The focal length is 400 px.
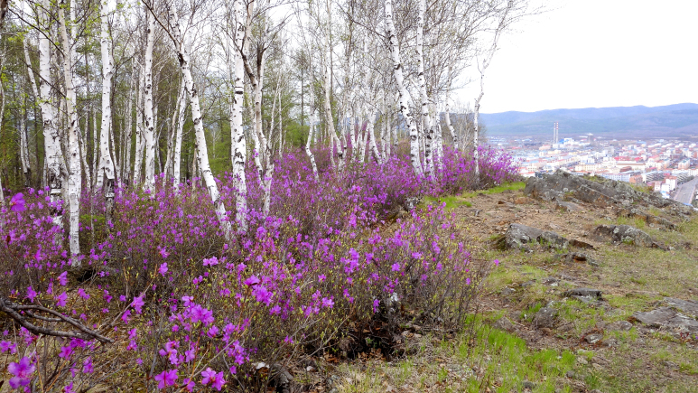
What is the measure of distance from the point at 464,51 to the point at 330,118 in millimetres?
9151

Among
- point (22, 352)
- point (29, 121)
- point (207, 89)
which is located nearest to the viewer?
point (22, 352)

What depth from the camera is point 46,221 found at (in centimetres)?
607

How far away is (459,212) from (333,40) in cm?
800

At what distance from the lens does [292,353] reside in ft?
9.88

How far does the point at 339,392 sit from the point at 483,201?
834cm

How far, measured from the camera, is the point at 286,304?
299cm

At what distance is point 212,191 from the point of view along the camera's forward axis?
551cm

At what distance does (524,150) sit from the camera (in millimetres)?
20258

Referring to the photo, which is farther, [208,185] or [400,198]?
[400,198]

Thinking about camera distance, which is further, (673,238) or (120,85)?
(120,85)

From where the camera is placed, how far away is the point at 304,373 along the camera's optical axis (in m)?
3.14

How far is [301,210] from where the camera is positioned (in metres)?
6.45

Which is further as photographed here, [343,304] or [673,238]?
[673,238]

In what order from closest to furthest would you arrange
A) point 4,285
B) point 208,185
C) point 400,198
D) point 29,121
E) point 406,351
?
point 406,351
point 4,285
point 208,185
point 400,198
point 29,121

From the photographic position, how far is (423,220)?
535 centimetres

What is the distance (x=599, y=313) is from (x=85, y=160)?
11.5m

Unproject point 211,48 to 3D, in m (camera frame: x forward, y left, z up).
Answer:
(13.97, 4.88, 5.23)

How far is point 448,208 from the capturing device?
905 centimetres

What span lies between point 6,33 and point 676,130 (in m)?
80.9

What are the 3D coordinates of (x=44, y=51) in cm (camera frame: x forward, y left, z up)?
(569, 453, 215)

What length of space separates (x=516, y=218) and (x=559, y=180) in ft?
14.6

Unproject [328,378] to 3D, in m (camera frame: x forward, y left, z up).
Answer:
(3.11, 0.17, -1.41)
